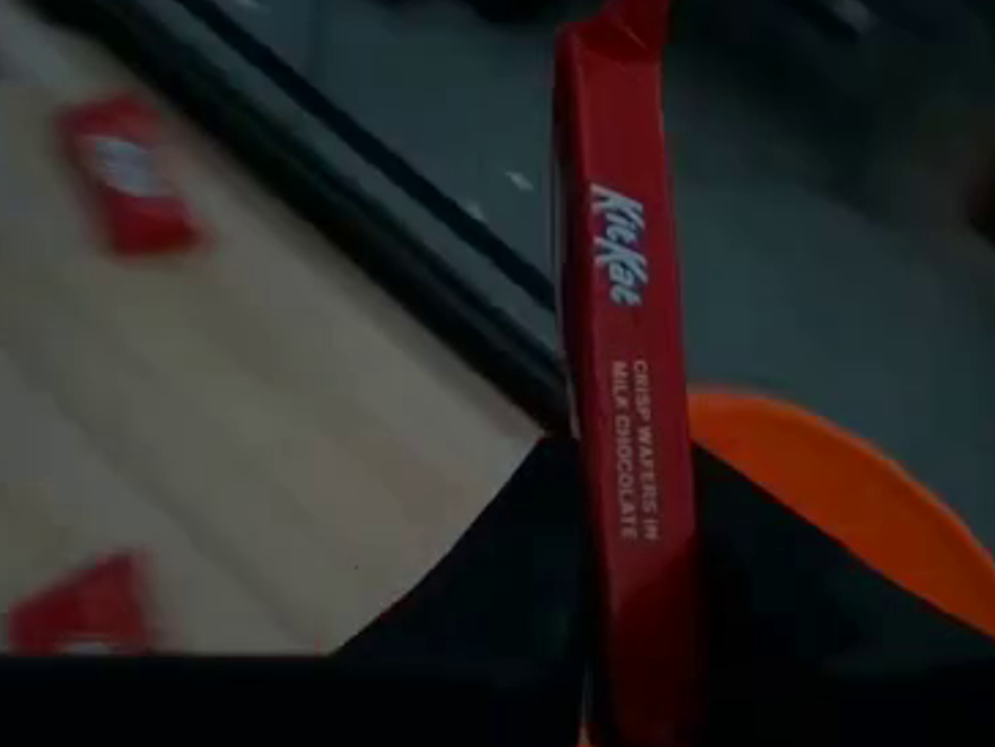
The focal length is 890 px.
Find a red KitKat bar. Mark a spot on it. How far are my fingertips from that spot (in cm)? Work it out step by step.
Where the fingertips would meet: at (629, 476), depth ≈ 10.9 cm
Red KitKat bar: at (621, 253), depth ≈ 9.1 cm
Forward = object depth - fingertip depth = 9.1 - 10.9 = -1.8 cm
Right of the fingertips ≈ -0.2 cm
Down from the fingertips ≈ -2.6 cm
Straight-line distance = √(forward² + right² + down²) = √((-1.8)² + (-0.2)² + (-2.6)²) = 3.2 cm
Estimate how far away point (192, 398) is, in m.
0.304
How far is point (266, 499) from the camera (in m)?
0.291
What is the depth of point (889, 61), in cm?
282.3
